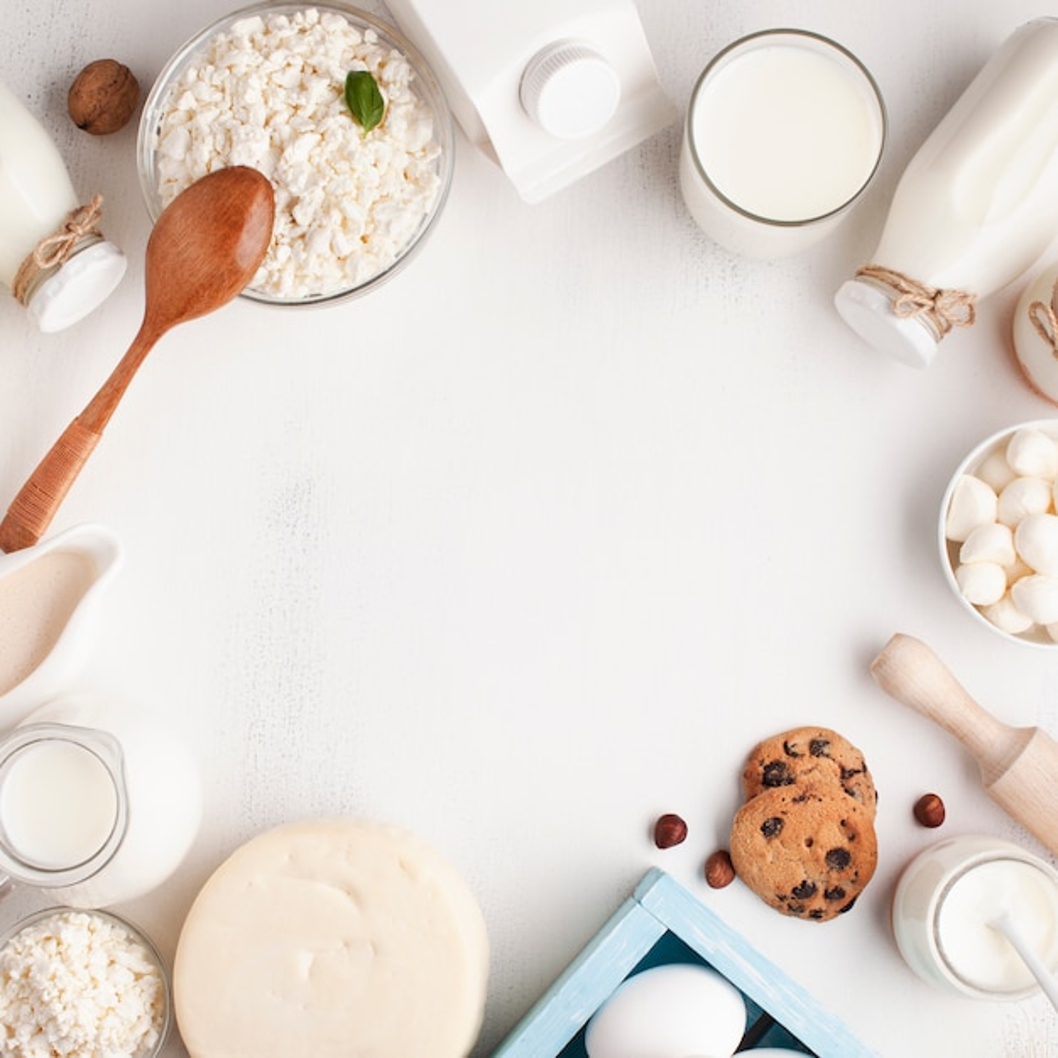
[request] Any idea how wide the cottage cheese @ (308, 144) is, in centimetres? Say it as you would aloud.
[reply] Eleven centimetres
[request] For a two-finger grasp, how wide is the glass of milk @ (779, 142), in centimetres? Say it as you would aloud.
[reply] Eight centimetres
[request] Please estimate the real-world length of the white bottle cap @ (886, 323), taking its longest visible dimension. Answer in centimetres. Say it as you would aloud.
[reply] Five centimetres
